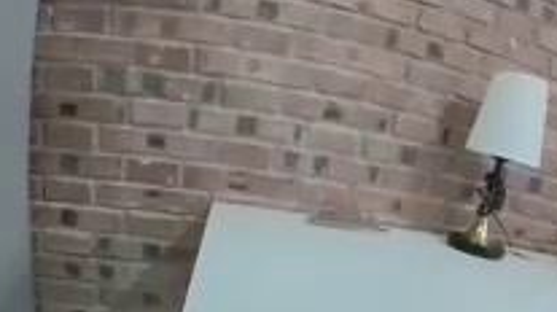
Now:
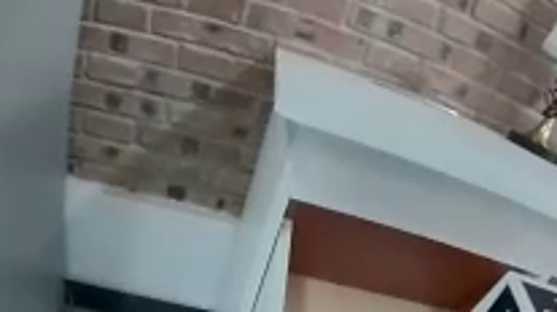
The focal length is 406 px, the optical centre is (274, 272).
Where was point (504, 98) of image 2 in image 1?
[439, 200]
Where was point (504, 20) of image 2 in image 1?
[424, 130]
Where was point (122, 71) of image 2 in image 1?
[76, 242]
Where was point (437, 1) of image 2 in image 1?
[356, 129]
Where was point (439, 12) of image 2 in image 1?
[360, 138]
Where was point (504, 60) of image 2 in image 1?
[432, 166]
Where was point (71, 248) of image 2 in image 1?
out of view
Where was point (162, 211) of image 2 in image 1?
out of view
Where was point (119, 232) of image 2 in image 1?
out of view
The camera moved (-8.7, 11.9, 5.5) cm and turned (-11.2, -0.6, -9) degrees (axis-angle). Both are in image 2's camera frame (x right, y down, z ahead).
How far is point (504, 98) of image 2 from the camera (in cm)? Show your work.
Same point in image 1: (439, 200)
Lens distortion: too large to triangulate
Depth by eye: about 81.4 cm
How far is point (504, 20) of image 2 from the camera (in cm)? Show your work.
Same point in image 1: (424, 130)
Lens distortion: too large to triangulate
Depth by eye: about 71.6 cm
